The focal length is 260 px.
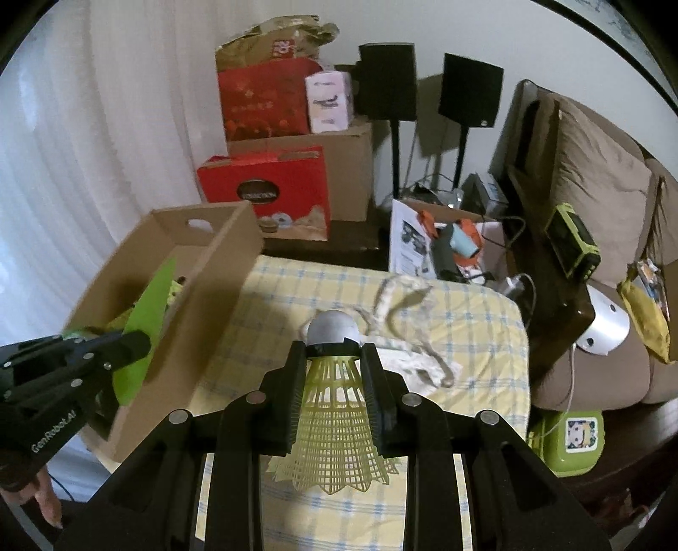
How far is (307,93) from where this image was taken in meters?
0.51

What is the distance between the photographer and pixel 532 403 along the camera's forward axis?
16.95 inches

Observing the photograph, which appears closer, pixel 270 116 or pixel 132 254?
pixel 132 254

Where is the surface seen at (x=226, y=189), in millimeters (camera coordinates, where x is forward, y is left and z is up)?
(593, 270, 233)

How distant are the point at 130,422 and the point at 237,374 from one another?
142 millimetres

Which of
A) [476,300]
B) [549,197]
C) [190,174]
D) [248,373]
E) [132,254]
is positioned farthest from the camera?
[549,197]

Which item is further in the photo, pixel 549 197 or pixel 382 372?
pixel 549 197

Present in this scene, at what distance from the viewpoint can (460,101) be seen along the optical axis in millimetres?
564

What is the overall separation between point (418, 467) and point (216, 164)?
2.259ft

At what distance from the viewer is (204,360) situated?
27.9cm

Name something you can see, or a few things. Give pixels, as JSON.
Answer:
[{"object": "yellow shuttlecock", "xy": [334, 407]}]

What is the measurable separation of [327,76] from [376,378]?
64.9 centimetres

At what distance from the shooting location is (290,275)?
0.37m

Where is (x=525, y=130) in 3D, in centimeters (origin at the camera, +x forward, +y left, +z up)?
(61.0, -67.5, 52.7)

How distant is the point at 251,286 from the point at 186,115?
1.590 feet

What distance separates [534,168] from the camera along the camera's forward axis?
61.8 centimetres

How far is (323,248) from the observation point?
682 mm

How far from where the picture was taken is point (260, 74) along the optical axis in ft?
1.50
